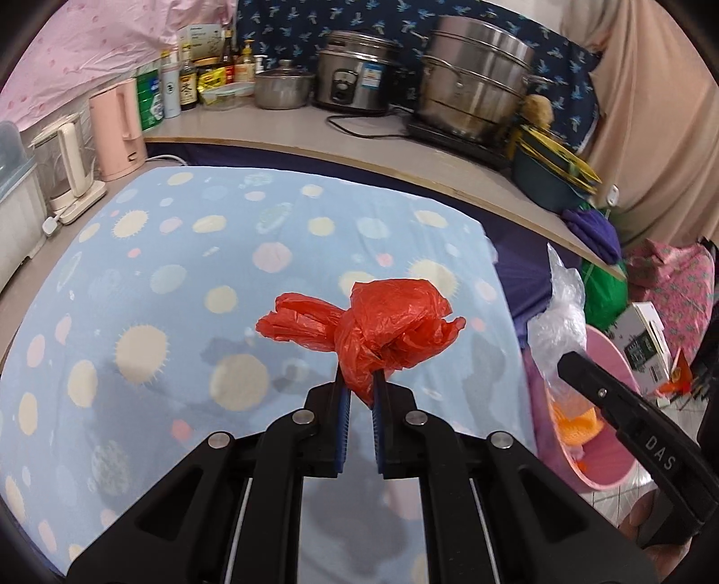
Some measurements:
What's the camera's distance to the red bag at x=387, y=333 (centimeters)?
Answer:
11.1 cm.
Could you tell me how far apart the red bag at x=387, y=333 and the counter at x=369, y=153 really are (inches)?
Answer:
18.9 in.
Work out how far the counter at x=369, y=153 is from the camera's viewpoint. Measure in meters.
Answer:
0.495 m.
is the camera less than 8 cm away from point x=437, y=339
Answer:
Nope.
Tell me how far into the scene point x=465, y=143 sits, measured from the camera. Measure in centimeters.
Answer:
56.9 cm.
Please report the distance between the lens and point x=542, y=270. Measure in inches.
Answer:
24.6 in.
